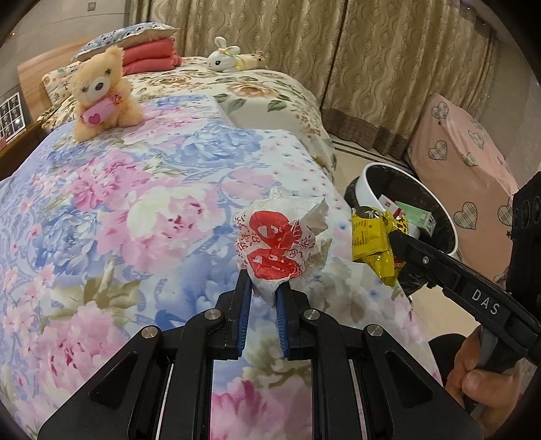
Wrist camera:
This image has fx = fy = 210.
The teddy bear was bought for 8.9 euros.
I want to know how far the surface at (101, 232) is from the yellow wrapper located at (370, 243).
10.5 inches.

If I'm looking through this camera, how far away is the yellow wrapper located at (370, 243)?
5.2 inches.

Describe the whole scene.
A gripper with black rods holds a crumpled white and red wrapper above a bed with a blue and pink floral cover. A hand at the right holds a black tool with a crumpled yellow wrapper at its end, near a round bin with a black inside. A teddy bear, another soft toy and a stack of folded bedding are further back, in front of patterned curtains.

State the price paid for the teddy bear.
8.9 euros

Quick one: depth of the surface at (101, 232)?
7.5 inches.

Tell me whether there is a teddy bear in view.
Yes, there is.

